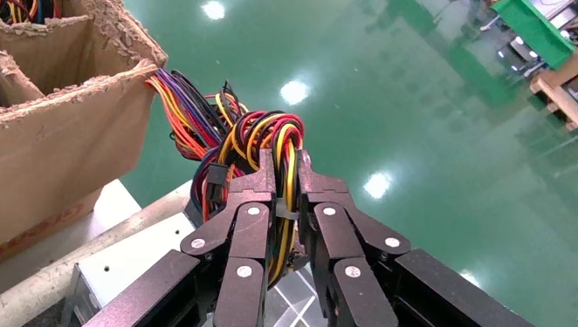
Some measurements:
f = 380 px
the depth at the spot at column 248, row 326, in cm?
Depth: 7.3 cm.

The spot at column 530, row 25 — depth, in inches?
It's 174.7 in away.

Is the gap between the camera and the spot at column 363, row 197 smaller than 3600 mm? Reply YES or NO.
YES

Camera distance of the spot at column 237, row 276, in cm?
It's roughly 8.7 cm from the lens.

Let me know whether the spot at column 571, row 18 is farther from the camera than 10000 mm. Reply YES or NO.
NO

